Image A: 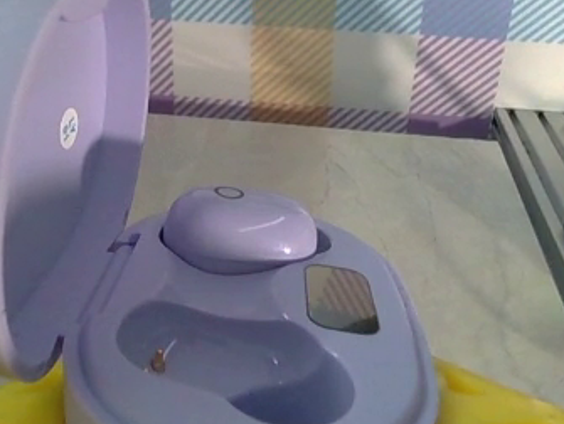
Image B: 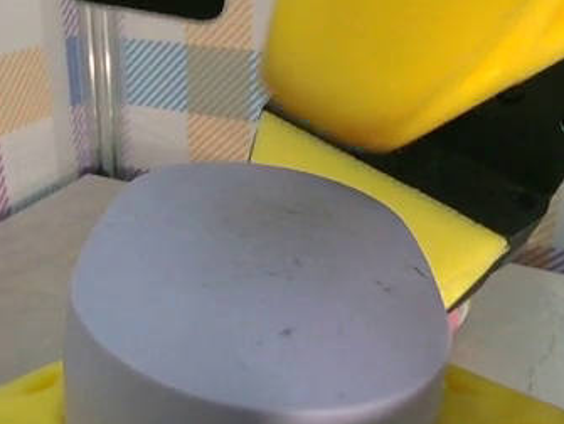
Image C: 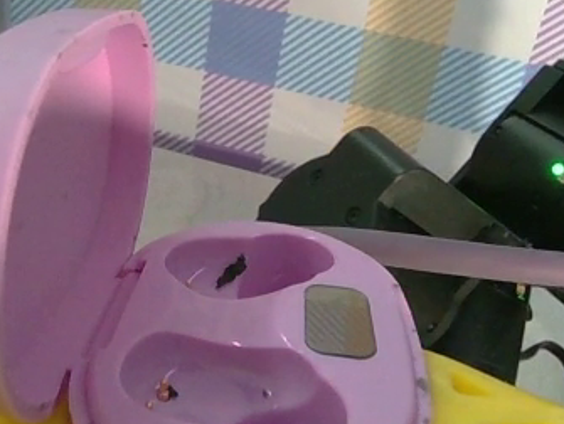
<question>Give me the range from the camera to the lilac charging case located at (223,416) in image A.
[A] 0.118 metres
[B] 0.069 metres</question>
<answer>B</answer>
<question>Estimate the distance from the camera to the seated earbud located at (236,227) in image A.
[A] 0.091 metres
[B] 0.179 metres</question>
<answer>A</answer>
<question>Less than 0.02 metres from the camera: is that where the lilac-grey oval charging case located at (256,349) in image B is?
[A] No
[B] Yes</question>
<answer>A</answer>
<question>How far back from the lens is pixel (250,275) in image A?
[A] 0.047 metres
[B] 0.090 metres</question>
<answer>B</answer>
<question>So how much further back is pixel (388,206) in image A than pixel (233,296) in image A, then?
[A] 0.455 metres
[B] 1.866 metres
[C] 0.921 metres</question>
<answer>A</answer>
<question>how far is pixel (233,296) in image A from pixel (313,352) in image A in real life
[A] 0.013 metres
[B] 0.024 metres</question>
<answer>A</answer>
